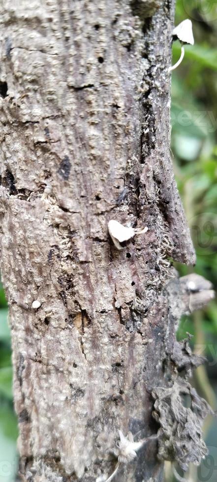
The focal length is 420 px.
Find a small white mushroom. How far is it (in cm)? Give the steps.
Position in the image: (183, 39)
Endpoints: (173, 70), (187, 18)
Span in pixels = sqrt((187 - 173)^2 + (70 - 18)^2) = 54 px
Actual span ≈ 1.6 cm
Depth = focal length * actual span / span in pixels = 420 * 1.6 / 54 = 12.4 cm
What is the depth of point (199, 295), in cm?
16.0
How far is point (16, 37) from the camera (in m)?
0.112
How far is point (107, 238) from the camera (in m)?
0.123
